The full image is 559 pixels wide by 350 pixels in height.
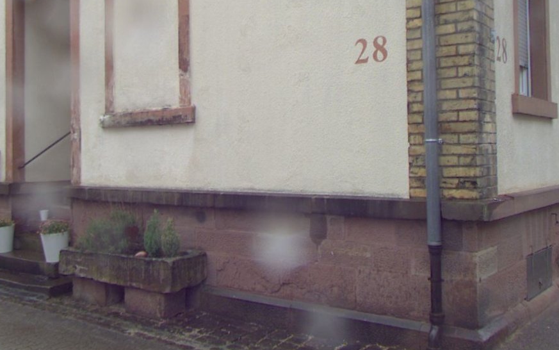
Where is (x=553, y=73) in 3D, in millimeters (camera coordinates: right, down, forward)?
(2763, -1005, 6831)

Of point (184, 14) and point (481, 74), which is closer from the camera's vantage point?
point (481, 74)

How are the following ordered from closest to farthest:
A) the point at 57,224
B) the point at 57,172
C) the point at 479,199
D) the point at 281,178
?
the point at 479,199 → the point at 281,178 → the point at 57,224 → the point at 57,172

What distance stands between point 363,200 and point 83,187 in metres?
3.64

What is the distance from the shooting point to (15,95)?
27.4 feet

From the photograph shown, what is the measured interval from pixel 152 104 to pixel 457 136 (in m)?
3.32

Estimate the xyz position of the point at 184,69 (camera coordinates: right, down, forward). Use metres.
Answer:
(-1.00, -1.05, 6.51)

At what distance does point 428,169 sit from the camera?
507cm

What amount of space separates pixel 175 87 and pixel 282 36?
1.41 metres

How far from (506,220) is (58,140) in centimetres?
620

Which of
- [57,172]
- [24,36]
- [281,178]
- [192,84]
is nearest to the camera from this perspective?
[281,178]

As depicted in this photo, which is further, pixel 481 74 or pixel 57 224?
pixel 57 224

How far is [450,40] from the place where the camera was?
4.94 m

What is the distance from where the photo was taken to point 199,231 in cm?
646

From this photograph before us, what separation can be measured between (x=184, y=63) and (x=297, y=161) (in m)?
1.64

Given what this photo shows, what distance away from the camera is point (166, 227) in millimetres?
6316

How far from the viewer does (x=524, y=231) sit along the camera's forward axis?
5863 mm

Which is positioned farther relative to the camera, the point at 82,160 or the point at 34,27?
the point at 34,27

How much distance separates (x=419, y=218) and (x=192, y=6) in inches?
122

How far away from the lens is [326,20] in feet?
18.4

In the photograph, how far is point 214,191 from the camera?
6.20 metres

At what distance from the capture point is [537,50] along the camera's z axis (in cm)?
686

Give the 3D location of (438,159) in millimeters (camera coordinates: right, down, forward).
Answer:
(1170, -119, 4928)
